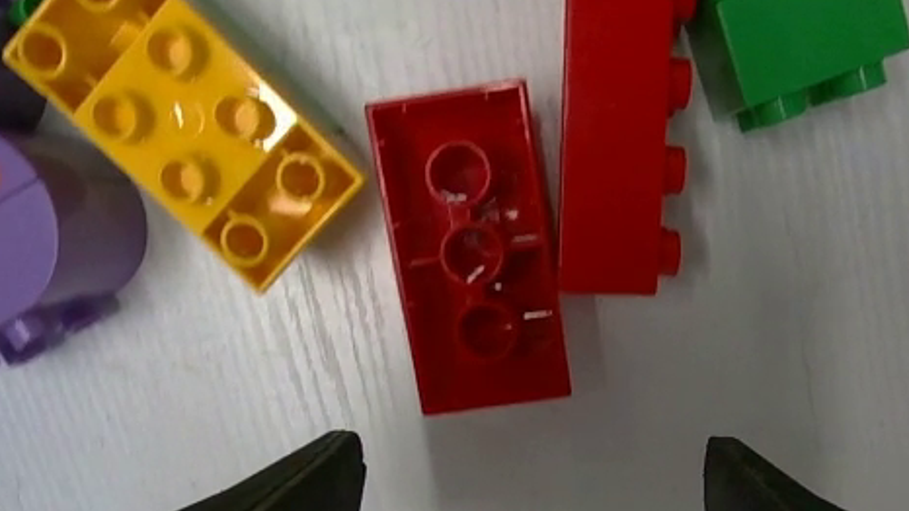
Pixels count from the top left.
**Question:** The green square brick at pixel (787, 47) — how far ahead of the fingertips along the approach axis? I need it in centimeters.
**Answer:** 4.9 centimeters

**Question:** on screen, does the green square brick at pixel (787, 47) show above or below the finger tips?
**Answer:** Above

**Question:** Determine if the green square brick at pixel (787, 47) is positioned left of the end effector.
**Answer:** No

